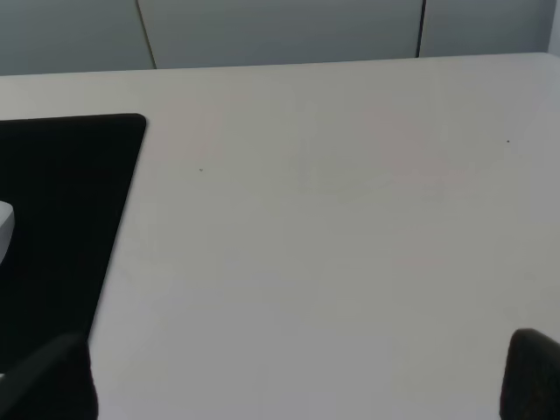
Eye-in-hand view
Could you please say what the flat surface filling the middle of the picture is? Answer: A pale tabletop
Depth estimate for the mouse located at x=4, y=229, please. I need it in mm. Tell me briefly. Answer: From where the picture was taken, the mouse located at x=4, y=229 is about 466 mm away.
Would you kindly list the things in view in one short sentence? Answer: There is a pale tabletop, a black mat with part of a white object on it, grey panels behind, and two dark gripper tips.
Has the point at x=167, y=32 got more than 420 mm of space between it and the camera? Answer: yes
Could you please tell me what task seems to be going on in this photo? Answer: No clear task is visible; the gripper is simply over a mostly empty table.
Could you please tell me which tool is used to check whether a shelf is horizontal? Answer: A spirit level
